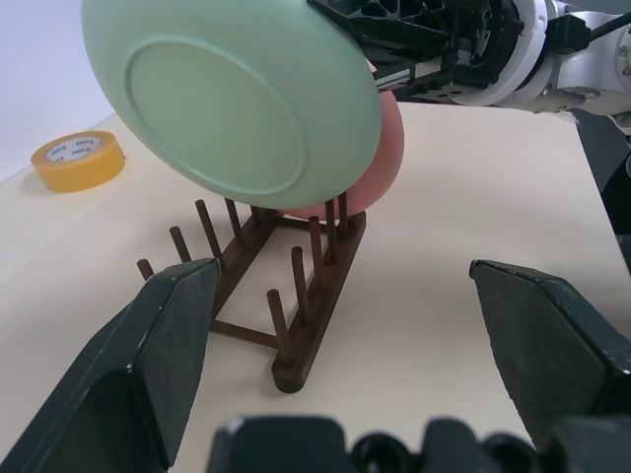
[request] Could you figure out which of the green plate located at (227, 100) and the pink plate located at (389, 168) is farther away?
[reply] the pink plate
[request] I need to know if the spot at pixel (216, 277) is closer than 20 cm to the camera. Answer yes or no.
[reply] Yes.
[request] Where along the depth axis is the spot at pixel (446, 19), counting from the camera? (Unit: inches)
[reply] Looks like 7.2 in.
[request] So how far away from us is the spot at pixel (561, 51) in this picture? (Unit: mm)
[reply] Around 206 mm.
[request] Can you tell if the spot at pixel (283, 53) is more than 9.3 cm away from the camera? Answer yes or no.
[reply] Yes.
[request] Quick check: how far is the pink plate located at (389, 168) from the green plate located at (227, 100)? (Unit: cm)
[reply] approx 15.9 cm
